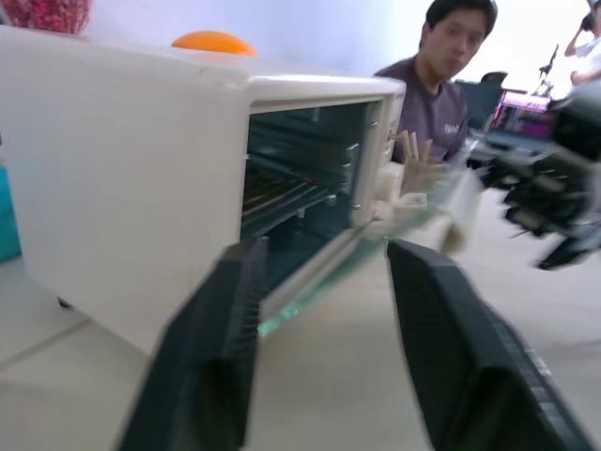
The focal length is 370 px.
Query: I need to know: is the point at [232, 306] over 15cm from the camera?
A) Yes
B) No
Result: B
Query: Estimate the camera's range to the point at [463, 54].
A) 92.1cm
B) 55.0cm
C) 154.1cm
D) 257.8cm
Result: A
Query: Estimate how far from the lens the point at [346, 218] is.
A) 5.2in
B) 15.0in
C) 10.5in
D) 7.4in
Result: B
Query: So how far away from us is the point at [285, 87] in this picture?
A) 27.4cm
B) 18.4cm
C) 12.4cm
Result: B
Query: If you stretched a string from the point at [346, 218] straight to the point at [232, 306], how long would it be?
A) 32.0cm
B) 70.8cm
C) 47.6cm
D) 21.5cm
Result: A
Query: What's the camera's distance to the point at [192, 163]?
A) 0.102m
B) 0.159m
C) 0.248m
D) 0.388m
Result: B
